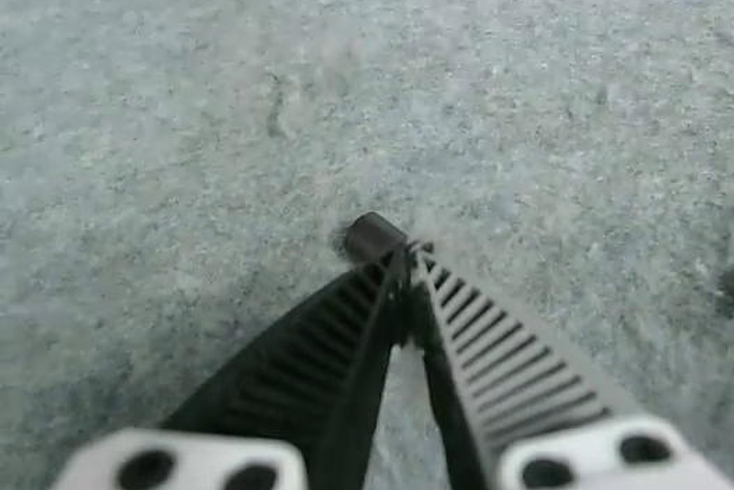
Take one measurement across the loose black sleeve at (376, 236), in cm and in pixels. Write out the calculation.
Physical size ≈ 1.9 cm
Edge pixels: (348, 255), (393, 226)
Size in the image = sqrt((393 - 348)^2 + (255 - 226)^2) = 54 px
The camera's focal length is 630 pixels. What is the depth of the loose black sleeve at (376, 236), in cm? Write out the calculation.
Distance from the camera = focal length * physical size / size in the image = 630 * 1.9 / 54 = 22.2 cm
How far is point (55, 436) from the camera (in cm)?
18.8
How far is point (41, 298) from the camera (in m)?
0.220
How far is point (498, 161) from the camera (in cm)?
25.5
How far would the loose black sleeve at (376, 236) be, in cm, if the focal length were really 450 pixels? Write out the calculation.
Distance from the camera = focal length * physical size / size in the image = 450 * 1.9 / 54 = 15.8 cm
